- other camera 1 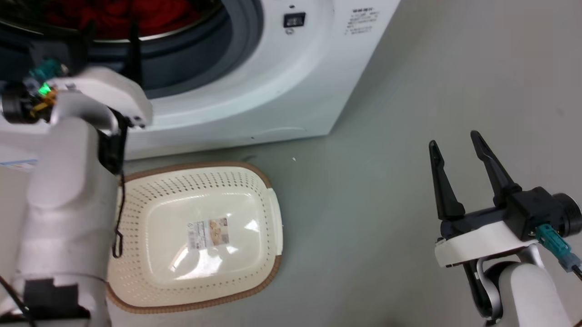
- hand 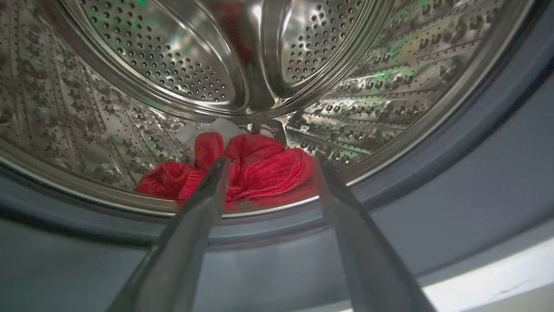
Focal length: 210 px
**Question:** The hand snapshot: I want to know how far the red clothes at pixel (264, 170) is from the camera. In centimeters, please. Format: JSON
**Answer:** {"value_cm": 27.5}

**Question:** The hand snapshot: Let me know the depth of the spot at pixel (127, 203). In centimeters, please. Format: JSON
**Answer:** {"value_cm": 17.6}

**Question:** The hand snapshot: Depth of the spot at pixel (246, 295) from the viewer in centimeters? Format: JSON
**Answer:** {"value_cm": 16.3}

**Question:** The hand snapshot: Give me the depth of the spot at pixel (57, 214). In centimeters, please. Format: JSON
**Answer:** {"value_cm": 13.4}

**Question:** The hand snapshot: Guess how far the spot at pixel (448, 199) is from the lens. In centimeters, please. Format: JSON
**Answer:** {"value_cm": 14.1}

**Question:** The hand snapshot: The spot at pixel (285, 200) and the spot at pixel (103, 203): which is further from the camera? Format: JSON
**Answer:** {"value": "spot at pixel (285, 200)"}

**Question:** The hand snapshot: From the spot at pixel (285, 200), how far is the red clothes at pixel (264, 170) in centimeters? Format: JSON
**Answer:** {"value_cm": 5.2}

